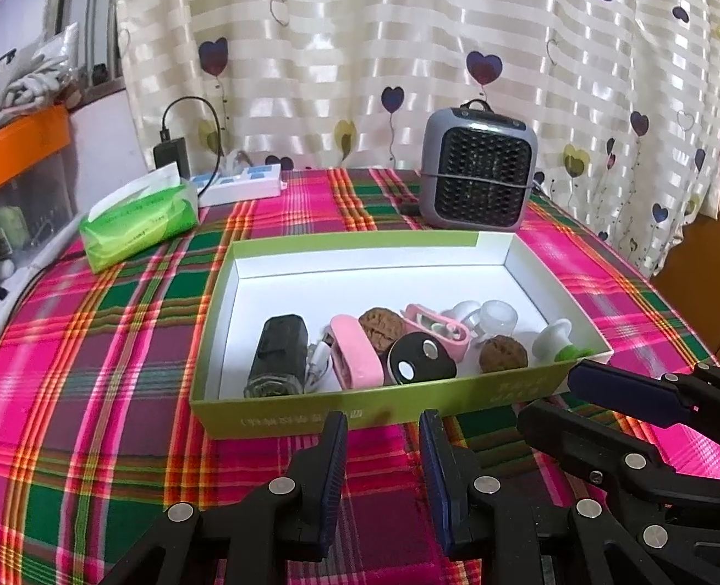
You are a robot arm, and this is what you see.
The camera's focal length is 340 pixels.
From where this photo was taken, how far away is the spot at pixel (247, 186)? 40.3 centimetres.
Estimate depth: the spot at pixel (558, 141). 53.9 centimetres.
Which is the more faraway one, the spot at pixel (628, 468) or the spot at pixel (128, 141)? The spot at pixel (128, 141).
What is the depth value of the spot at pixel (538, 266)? 24.4 centimetres.
